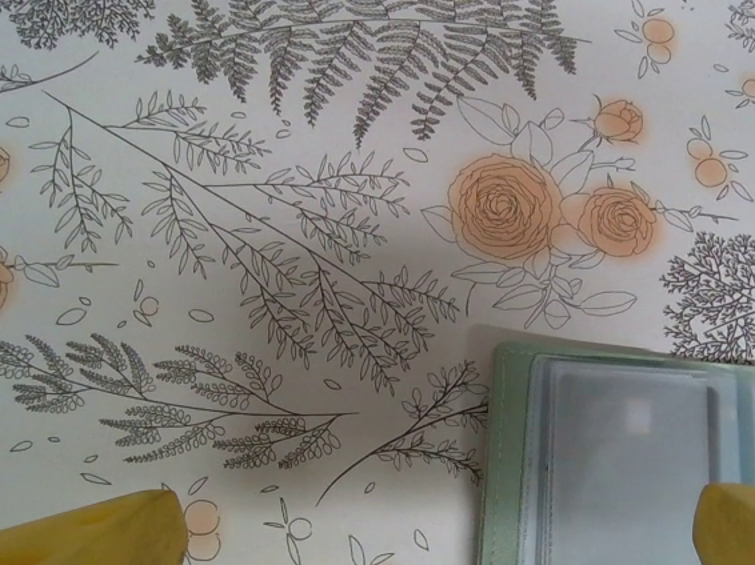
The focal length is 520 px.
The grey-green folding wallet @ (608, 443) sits 3.7 inches from the gripper's fingertips.
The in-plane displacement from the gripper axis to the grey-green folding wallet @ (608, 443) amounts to 2.2 inches right and 1.5 inches down.
